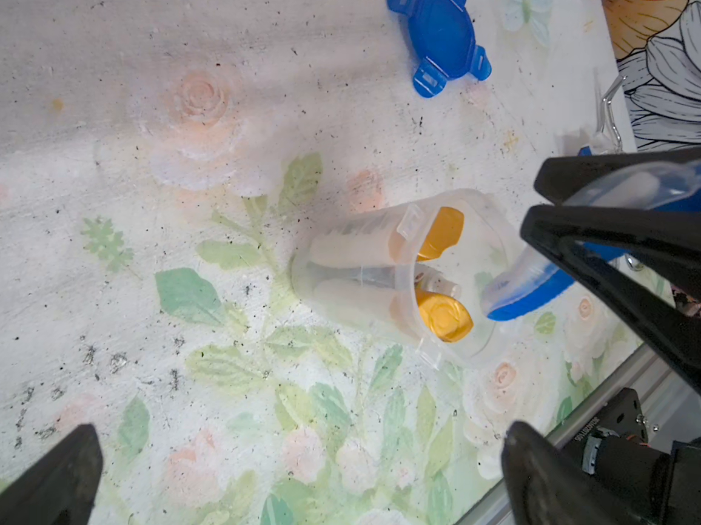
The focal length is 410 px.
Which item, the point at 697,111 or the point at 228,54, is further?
the point at 697,111

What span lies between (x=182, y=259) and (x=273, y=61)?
157 mm

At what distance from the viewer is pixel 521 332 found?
448mm

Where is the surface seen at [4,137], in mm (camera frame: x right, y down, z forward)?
(-198, -66, 207)

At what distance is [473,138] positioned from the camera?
1.365ft

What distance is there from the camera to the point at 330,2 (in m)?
0.325

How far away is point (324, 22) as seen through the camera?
1.057 ft

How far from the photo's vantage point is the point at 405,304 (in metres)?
0.198

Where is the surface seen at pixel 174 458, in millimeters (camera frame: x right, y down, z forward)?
(-113, 115, 261)

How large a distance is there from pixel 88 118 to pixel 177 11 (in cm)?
9.4

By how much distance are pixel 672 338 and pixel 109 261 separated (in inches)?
10.64

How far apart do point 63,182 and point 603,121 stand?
1.943 ft

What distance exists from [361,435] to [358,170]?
0.656ft

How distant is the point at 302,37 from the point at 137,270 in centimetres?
21.0

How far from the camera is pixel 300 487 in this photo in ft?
1.019

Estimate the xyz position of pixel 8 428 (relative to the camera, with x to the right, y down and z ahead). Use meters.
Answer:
(-0.187, 0.085, 0.213)

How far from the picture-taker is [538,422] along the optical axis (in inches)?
18.11

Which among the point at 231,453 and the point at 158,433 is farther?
the point at 231,453

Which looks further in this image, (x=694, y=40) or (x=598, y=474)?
(x=694, y=40)

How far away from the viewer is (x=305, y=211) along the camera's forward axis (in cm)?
31.3

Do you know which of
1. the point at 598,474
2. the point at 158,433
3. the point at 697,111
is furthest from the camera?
the point at 697,111

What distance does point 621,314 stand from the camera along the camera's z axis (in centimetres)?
15.9

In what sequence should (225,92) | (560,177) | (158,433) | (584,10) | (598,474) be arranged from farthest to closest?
(584,10)
(598,474)
(225,92)
(158,433)
(560,177)
